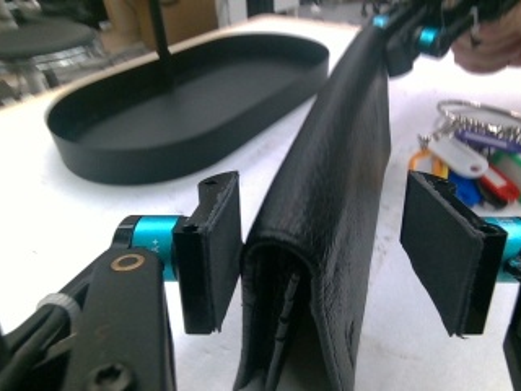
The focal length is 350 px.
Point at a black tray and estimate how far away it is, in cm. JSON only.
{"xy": [148, 124], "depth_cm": 31.5}
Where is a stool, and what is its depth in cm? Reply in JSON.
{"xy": [28, 51], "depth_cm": 87.2}
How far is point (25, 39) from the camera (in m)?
0.94
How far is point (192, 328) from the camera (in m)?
0.08
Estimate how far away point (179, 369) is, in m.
0.15
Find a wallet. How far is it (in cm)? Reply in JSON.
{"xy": [306, 253], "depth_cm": 8.1}
